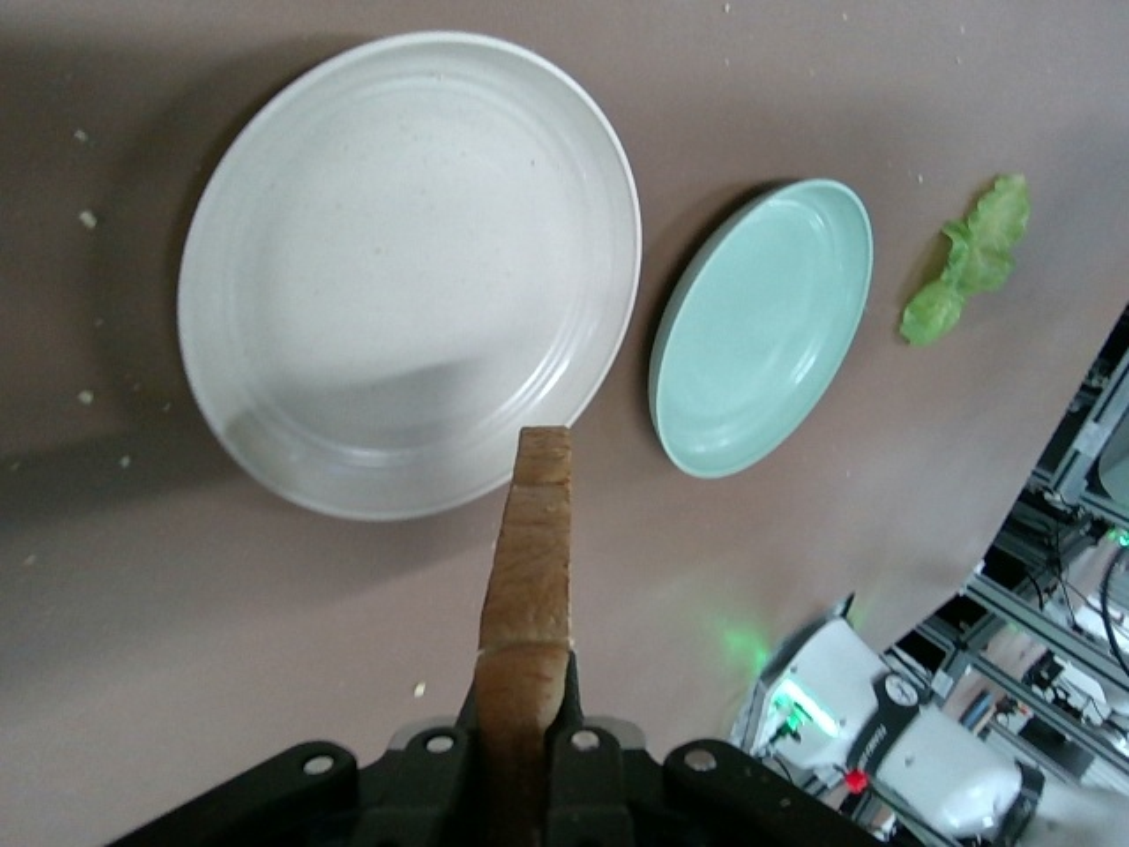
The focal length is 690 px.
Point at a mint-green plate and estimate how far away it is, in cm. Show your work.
Position in the image: (762, 313)
Edge pixels: (686, 470), (831, 180)
Size in the image = √((831 − 686)² + (470 − 180)²) = 324 px
True size ≈ 20.2 cm
Depth = focal length × true size / size in the image = 690 × 20.2 / 324 = 43.0 cm
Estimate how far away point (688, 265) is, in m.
0.399
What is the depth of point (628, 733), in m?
0.131
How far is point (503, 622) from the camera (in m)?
0.140
